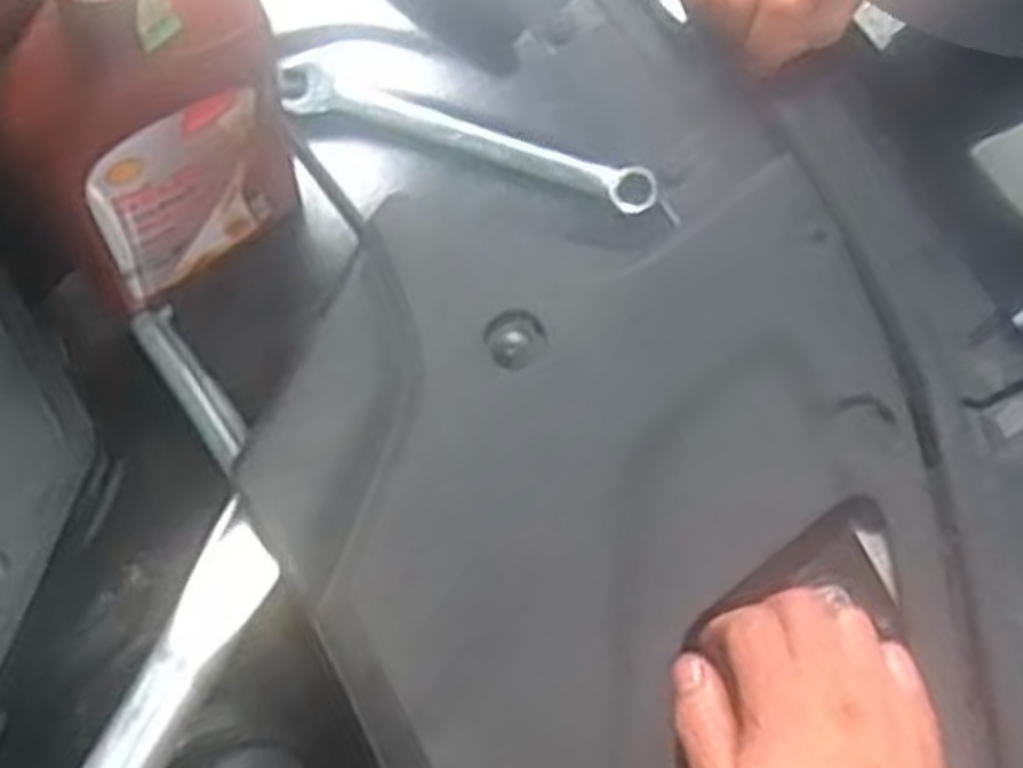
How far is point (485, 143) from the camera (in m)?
0.71
